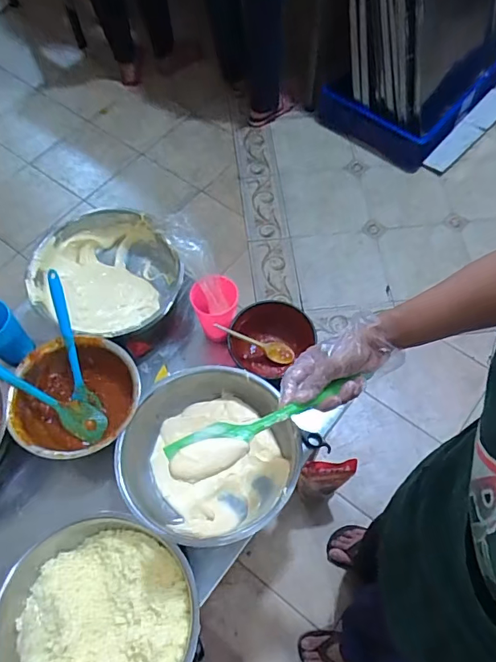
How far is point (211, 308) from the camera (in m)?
0.733
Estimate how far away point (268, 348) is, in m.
0.760
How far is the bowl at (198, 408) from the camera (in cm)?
69.2
